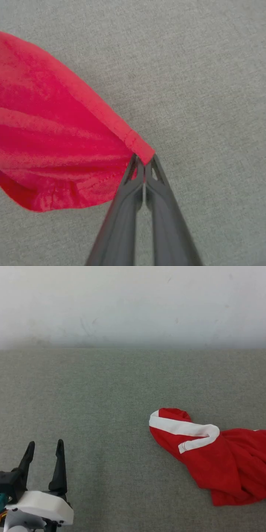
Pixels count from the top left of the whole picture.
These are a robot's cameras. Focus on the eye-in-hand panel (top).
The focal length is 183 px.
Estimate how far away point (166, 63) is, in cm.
18.0
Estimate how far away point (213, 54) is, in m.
0.18
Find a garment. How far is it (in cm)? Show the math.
Position in the image: (19, 118)
Edges: (30, 43), (31, 210)
Size in the image = √((31 - 30)² + (210 - 43)²) = 167 px
True size ≈ 13.2 cm
Distance = focal length · true size / size in the image = 183 · 13.2 / 167 = 14.5 cm
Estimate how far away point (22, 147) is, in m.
0.14
